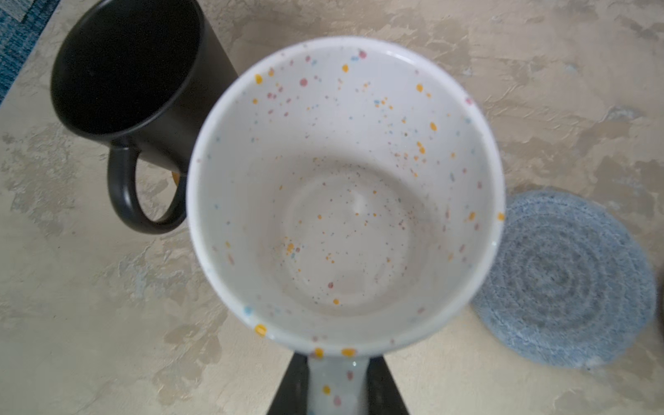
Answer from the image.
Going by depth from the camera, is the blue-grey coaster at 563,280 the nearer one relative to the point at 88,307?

Yes.

